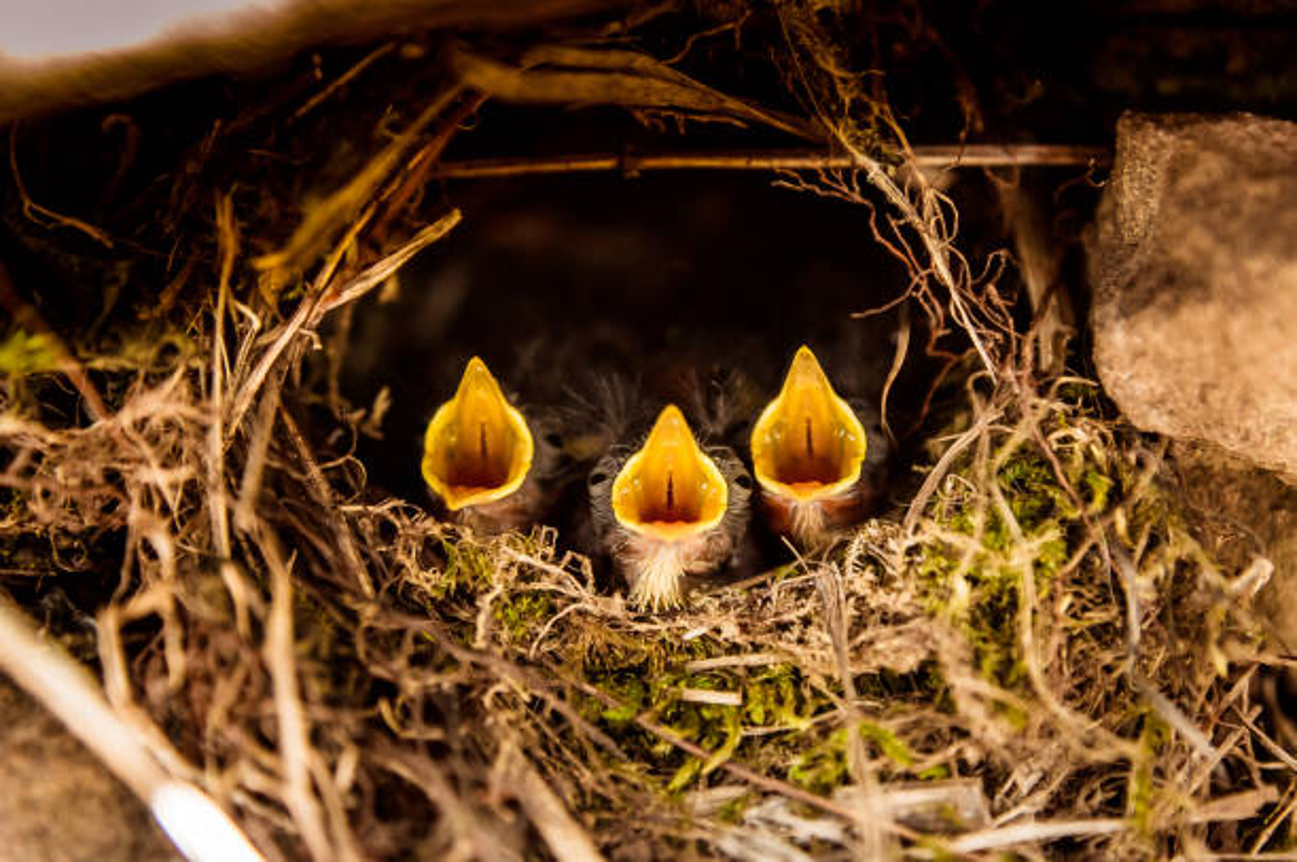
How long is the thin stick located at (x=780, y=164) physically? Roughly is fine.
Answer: Around 8 cm, longest side.
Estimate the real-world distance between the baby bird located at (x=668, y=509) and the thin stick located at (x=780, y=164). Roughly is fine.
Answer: Best guess: 4 cm.
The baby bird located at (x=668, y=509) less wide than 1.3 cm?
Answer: No.
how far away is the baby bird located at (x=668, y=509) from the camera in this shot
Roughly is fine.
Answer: Looks like 17 cm.
